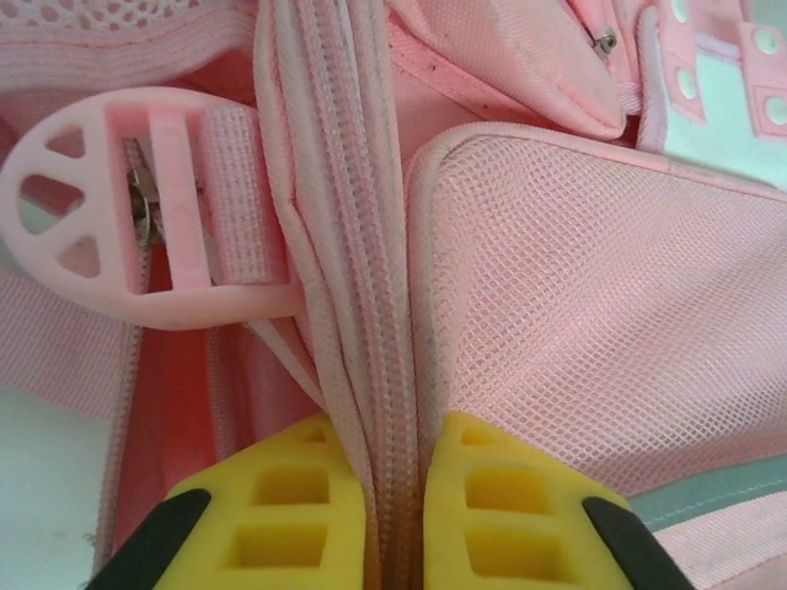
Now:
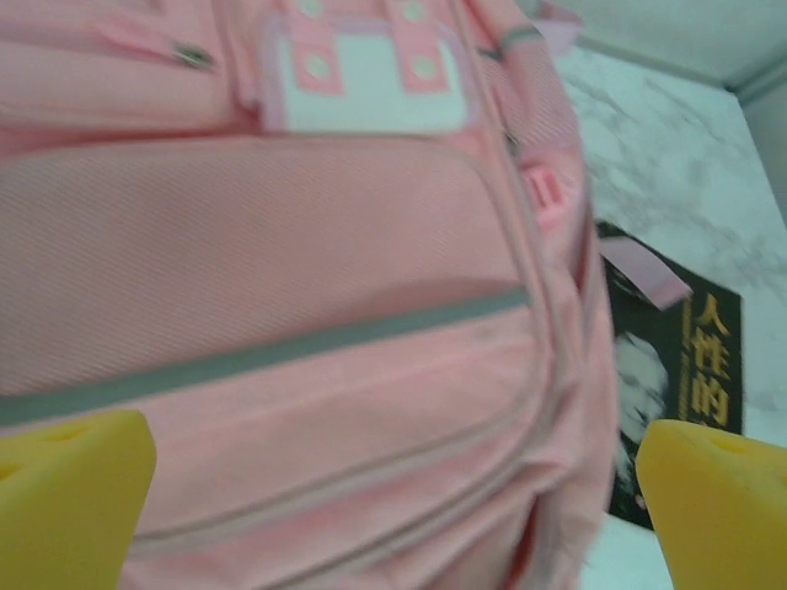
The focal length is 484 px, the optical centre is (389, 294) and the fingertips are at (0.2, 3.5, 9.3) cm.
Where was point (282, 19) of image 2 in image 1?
[658, 18]
